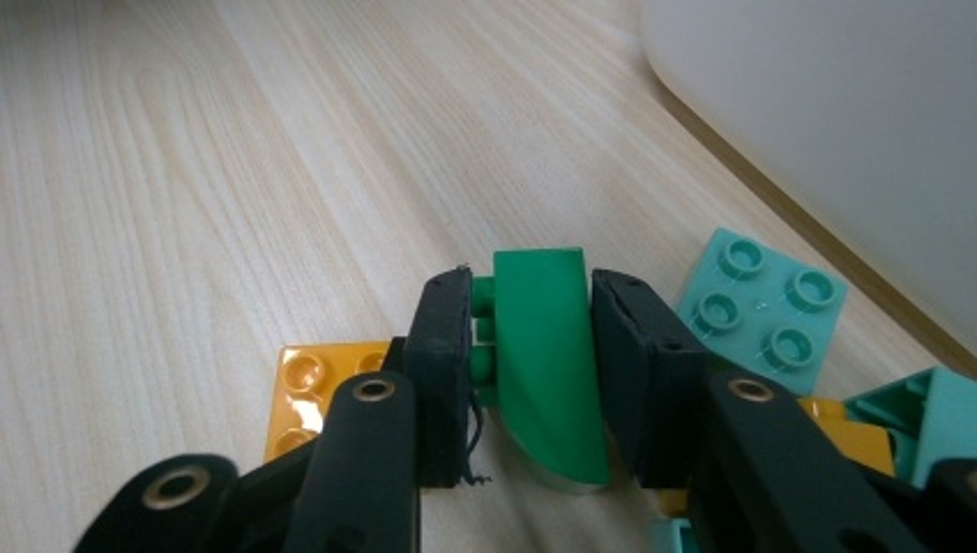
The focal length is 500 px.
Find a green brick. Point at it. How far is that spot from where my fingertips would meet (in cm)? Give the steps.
Where the fingertips would meet: pixel (526, 314), depth: about 11.2 cm
Green brick: pixel (540, 367), depth: about 9.3 cm
Forward = object depth - fingertip depth = 9.3 - 11.2 = -1.9 cm
Right of the fingertips: about 0.1 cm
Down from the fingertips: about 0.8 cm
Straight-line distance = sqrt(forward^2 + right^2 + down^2) = sqrt((-1.9)^2 + 0.1^2 + 0.8^2) = 2.1 cm
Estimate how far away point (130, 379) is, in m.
0.132
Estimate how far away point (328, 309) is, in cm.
13.8
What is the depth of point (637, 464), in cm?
7.9
